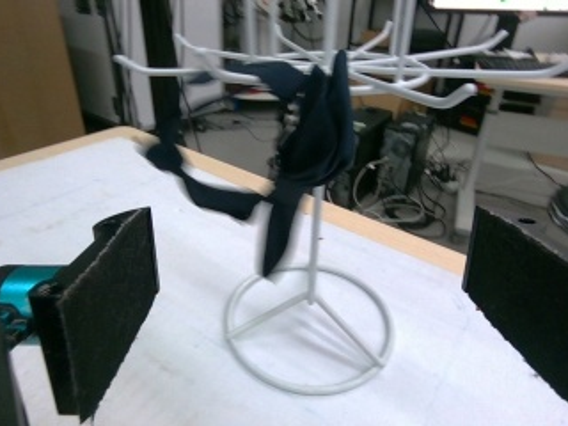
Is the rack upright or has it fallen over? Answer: The rack is standing upright.
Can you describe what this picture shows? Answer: A dark cloth hangs from a white wire rack with curved hooks on a white tabletop, with black gripper pads at either side and cables and equipment in the background.
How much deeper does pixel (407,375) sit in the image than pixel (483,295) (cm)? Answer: 18.2
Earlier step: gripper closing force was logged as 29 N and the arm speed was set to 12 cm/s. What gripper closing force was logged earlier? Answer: 29 N
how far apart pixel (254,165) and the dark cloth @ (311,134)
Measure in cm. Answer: 212.3
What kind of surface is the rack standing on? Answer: A white tabletop with a wood-coloured edge.
